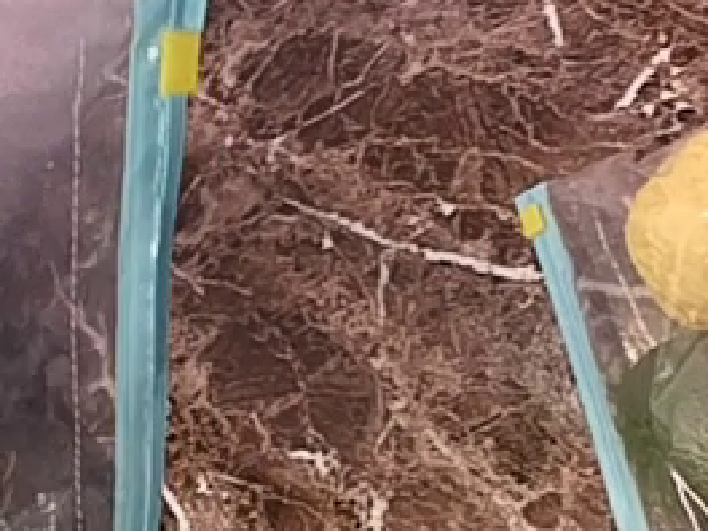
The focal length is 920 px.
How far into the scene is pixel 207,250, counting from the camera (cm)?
53.8

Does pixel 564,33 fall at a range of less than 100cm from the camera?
yes

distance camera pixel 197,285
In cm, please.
53.0

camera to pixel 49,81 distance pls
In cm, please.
18.7

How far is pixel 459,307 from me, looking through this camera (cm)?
42.0

